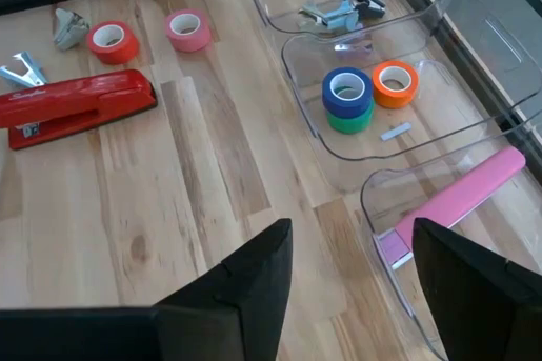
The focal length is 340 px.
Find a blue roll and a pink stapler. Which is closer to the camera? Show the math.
Blue roll: at (345, 81), depth ≈ 42.7 cm
Pink stapler: at (453, 203), depth ≈ 33.5 cm
Comparison: 33.5 < 42.7
Answer: pink stapler
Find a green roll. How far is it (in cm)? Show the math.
Pixel: (347, 125)
Opposite edges: (330, 124), (372, 113)
Span in the image = √((372 - 330)² + (124 - 113)²) = 43 px
Physical span ≈ 5.5 cm
Depth = focal length · physical span / span in the image = 340 · 5.5 / 43 = 43.5 cm
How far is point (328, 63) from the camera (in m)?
0.499
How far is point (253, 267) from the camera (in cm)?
7.3
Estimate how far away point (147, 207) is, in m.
0.401
